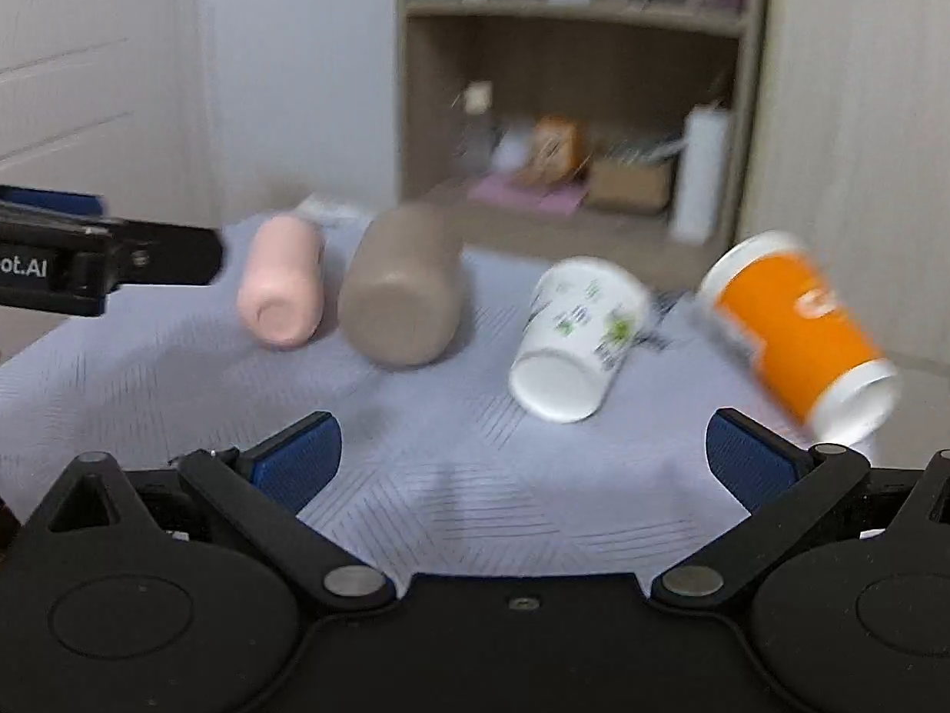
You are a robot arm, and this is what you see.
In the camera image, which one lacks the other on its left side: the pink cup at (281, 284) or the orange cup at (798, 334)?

the pink cup

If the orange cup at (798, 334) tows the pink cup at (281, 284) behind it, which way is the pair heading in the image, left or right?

right

